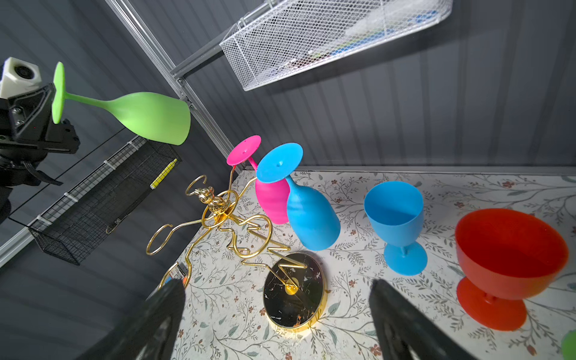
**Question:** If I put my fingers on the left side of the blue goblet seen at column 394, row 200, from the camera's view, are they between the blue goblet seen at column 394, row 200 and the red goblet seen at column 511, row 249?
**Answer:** no

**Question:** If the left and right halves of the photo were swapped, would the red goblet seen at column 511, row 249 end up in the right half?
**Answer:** no

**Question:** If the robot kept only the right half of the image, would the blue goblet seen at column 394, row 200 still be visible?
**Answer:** yes

